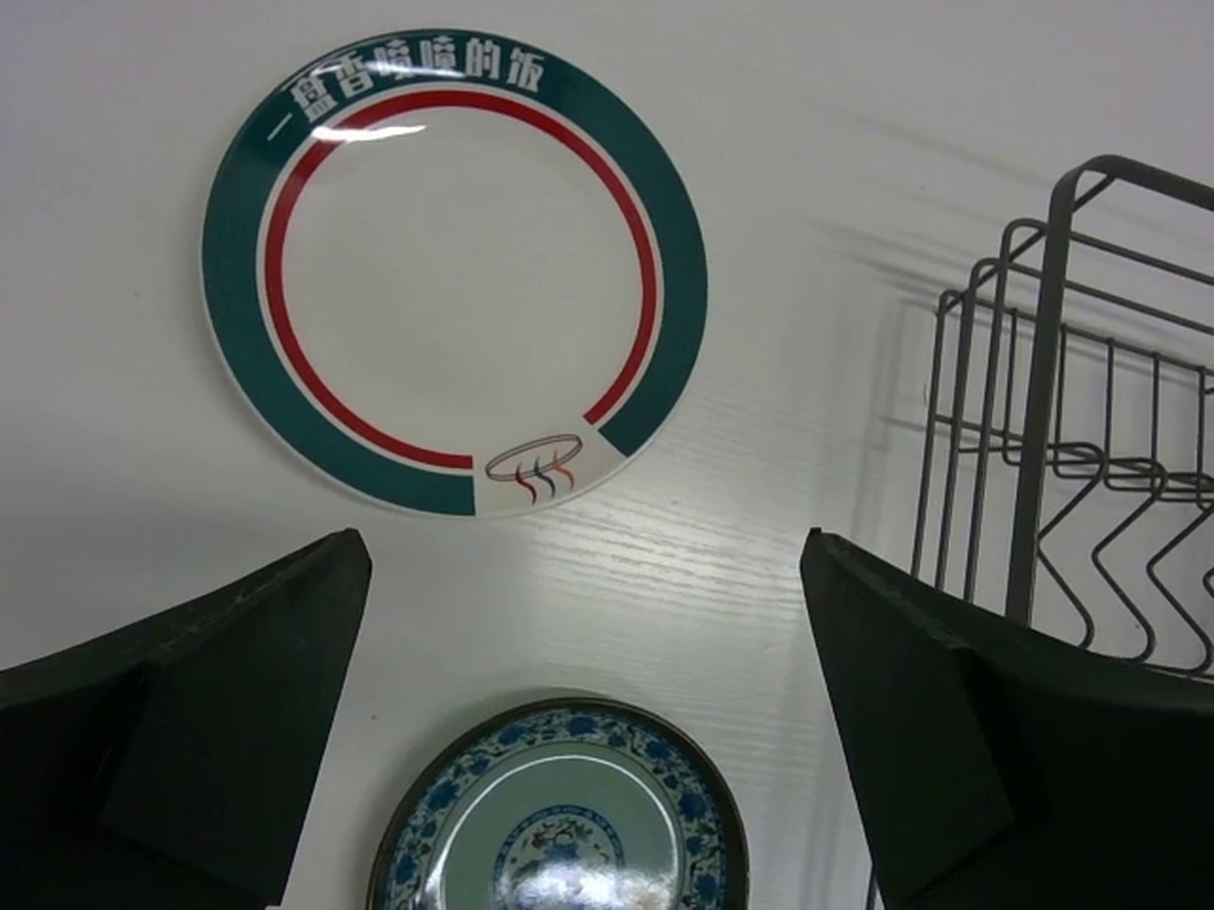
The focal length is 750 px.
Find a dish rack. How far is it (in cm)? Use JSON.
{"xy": [1072, 359], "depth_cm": 38.6}
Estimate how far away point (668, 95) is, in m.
0.344
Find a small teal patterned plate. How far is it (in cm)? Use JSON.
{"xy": [575, 804], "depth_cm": 30.0}
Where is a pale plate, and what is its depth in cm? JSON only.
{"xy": [458, 285], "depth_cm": 30.9}
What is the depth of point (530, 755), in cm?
29.5
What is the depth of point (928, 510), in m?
0.356
